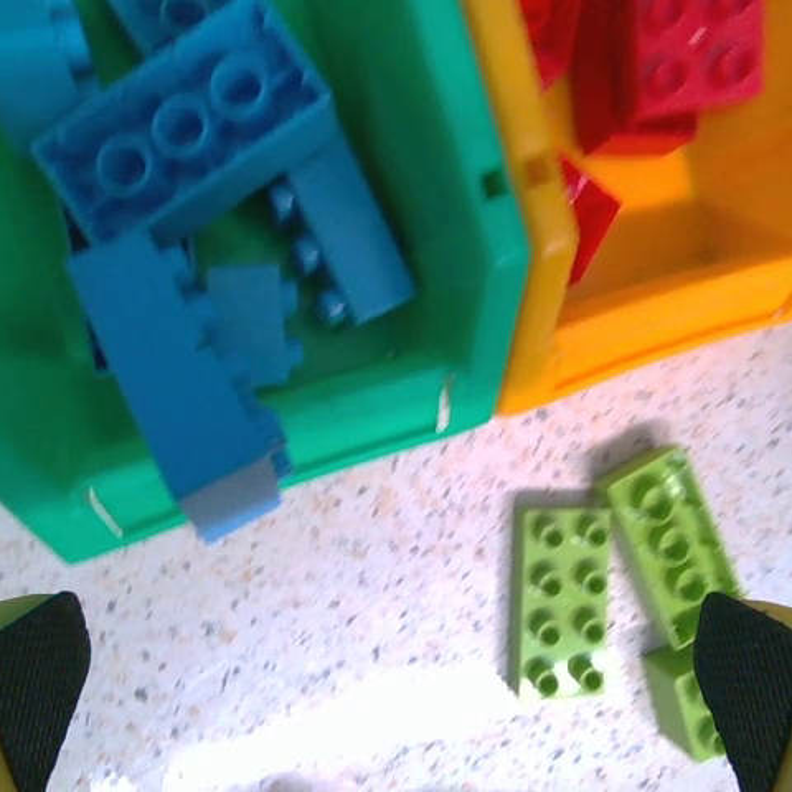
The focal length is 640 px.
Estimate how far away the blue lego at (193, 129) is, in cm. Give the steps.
Physical size ≈ 6.4 cm
Opposite edges: (71, 213), (304, 55)
Apparent size = √((304 - 71)² + (213 - 55)²) = 282 px
Depth = focal length × physical size / apparent size = 640 × 6.4 / 282 = 14.5 cm
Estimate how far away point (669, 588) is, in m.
0.223
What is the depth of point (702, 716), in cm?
21.3
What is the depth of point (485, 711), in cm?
21.7
